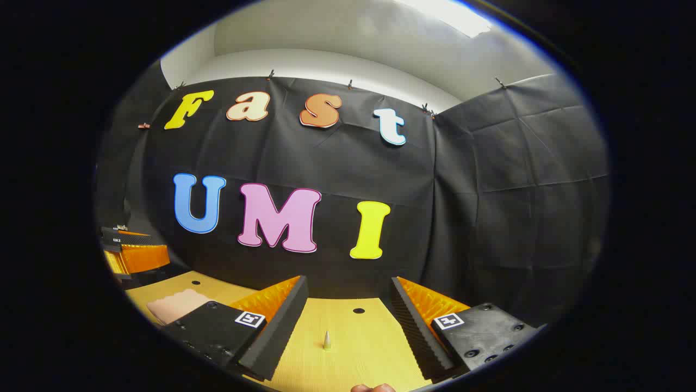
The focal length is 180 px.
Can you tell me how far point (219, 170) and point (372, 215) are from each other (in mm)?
756

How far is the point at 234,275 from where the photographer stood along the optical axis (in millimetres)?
630

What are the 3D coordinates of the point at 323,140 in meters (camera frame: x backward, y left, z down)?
(-0.777, 0.123, -0.328)

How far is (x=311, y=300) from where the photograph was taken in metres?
0.719

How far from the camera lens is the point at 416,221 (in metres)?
0.855

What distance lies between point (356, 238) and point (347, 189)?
25.3 centimetres

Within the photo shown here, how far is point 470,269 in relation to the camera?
2.043ft

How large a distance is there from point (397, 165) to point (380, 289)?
753mm

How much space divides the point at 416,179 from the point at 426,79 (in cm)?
270.8

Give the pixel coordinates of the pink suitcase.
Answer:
(174, 304)

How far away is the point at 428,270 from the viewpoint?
2.628ft

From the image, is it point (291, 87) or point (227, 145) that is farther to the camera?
point (291, 87)

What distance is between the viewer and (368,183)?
806 mm

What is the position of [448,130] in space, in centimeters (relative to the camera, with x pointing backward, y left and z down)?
(-91.9, -65.4, -52.0)

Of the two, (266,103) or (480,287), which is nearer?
(480,287)

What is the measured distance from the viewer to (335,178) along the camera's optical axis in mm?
765

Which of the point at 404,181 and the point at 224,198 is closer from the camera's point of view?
the point at 224,198

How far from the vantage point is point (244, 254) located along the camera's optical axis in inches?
25.21
